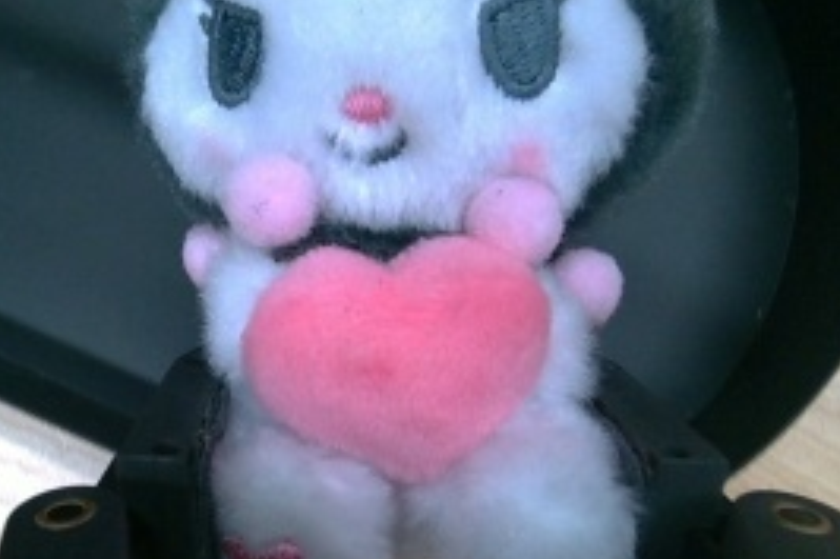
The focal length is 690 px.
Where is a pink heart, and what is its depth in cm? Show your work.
Location: (393, 348)
Edges: (344, 451), (447, 238)
Span in pixels = sqrt((447 - 344)**2 + (451 - 238)**2) = 237 px
Physical span ~ 2.2 cm
Depth = focal length * physical span / span in pixels = 690 * 2.2 / 237 = 6.4 cm
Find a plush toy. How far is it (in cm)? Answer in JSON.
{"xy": [393, 131], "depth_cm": 6.5}
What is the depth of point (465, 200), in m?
0.065
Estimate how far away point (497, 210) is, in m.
0.064
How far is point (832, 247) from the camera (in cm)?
12.9
